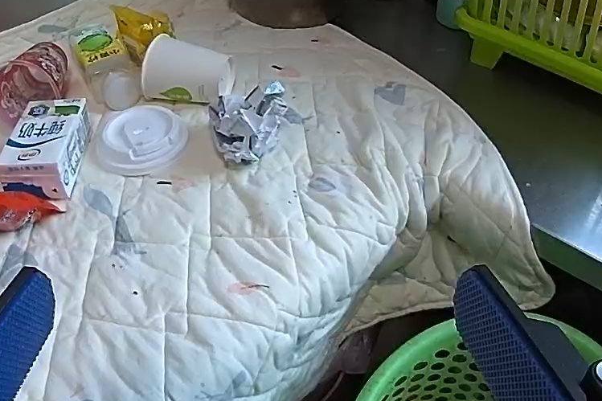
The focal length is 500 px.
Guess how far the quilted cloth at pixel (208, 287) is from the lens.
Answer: Its depth is about 343 mm.
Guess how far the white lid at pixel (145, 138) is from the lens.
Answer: Its depth is about 460 mm.
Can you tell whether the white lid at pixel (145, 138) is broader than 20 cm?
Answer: No
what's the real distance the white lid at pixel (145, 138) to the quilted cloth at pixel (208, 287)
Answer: ~172 mm
